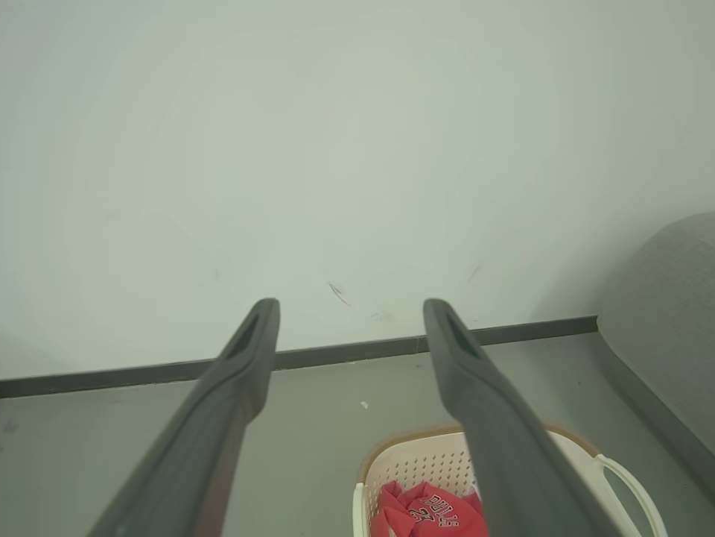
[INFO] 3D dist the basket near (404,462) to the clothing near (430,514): 0.07 m
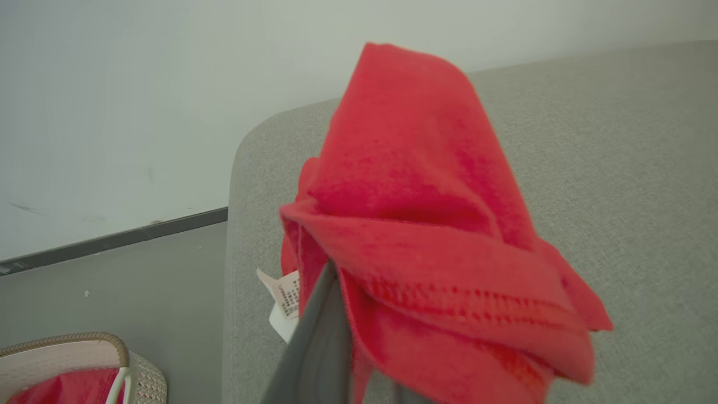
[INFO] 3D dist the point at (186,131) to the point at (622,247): 0.61 m
